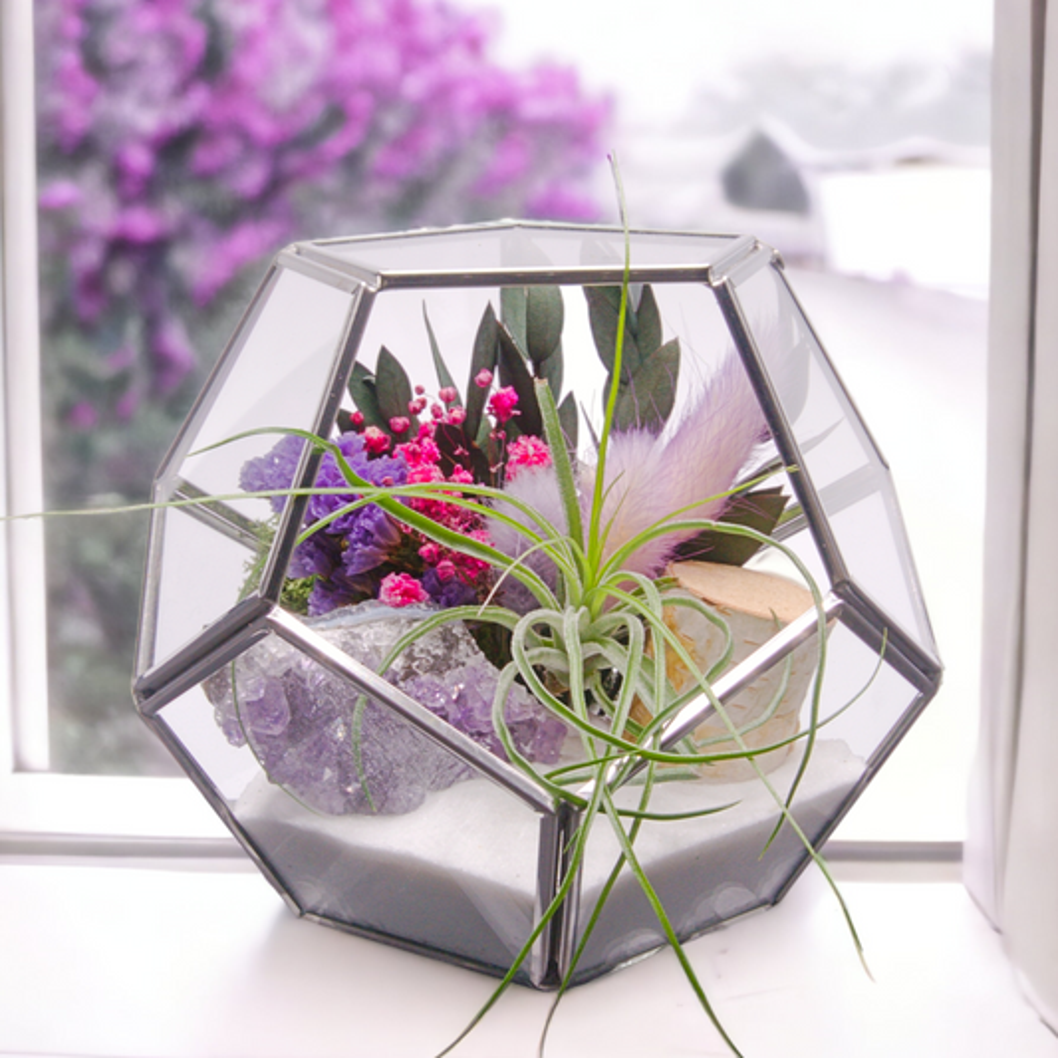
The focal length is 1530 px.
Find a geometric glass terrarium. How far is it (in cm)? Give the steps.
Pixel: (421, 729)
Edges: (141, 616), (910, 568)
Apparent size = √((910 - 141)² + (616 - 568)²) = 770 px
Real size ≈ 16.2 cm
Distance = focal length · real size / apparent size = 1530 · 16.2 / 770 = 32.2 cm
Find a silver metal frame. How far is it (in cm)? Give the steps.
Pixel: (368, 681)
Edges: (147, 580), (898, 521)
Apparent size = √((898 - 147)² + (580 - 521)²) = 753 px
Real size ≈ 15.1 cm
Distance = focal length · real size / apparent size = 1530 · 15.1 / 753 = 30.7 cm
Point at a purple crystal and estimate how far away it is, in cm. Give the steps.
Pixel: (372, 737)
Edges: (217, 713), (562, 725)
Apparent size = √((562 - 217)² + (725 - 713)²) = 345 px
Real size ≈ 7.0 cm
Distance = focal length · real size / apparent size = 1530 · 7.0 / 345 = 31.0 cm
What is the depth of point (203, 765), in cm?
33.1
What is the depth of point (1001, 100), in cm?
35.5
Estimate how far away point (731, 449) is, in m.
0.323
